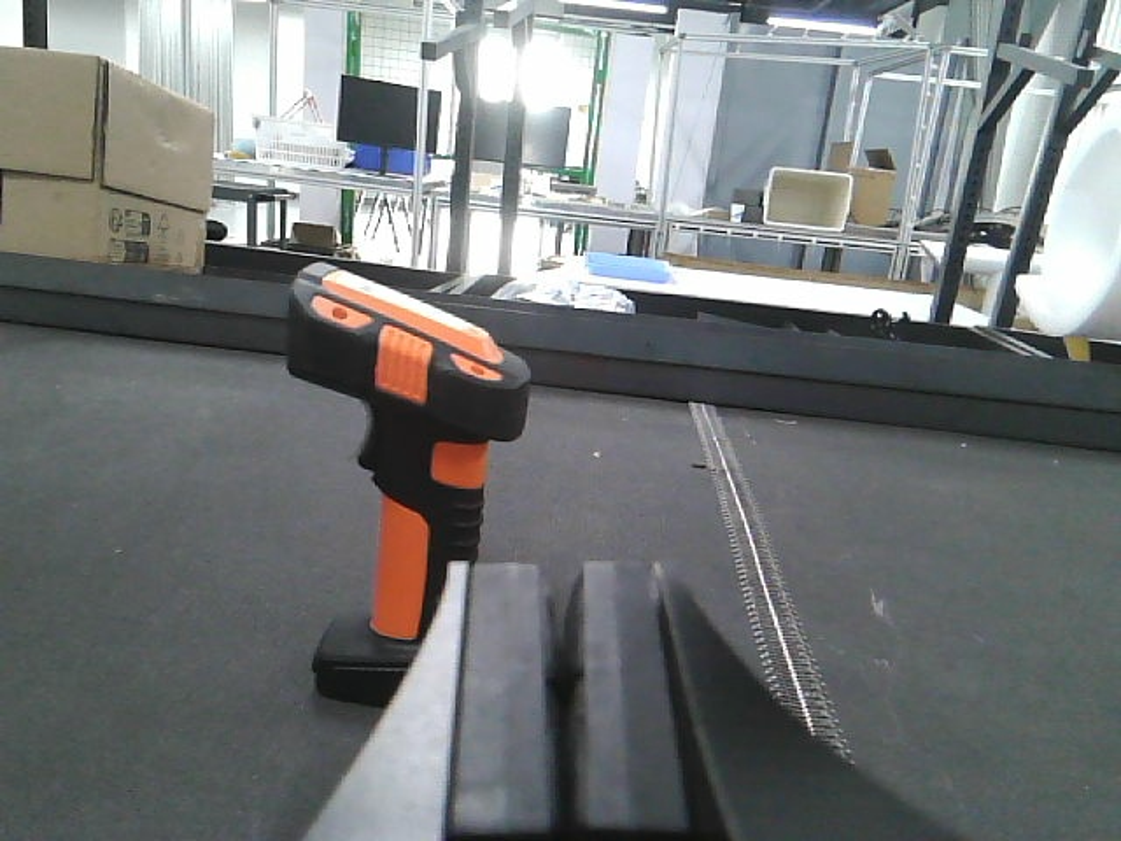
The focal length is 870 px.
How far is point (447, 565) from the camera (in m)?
0.374
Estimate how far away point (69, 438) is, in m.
0.646
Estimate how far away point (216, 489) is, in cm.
58.1
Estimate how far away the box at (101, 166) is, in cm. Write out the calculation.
True size ≈ 21.1 cm
Endpoints: (92, 260), (111, 63)
Apparent size = √((111 - 92)² + (260 - 63)²) = 198 px
Depth = focal length × true size / apparent size = 870 × 21.1 / 198 = 92.7 cm
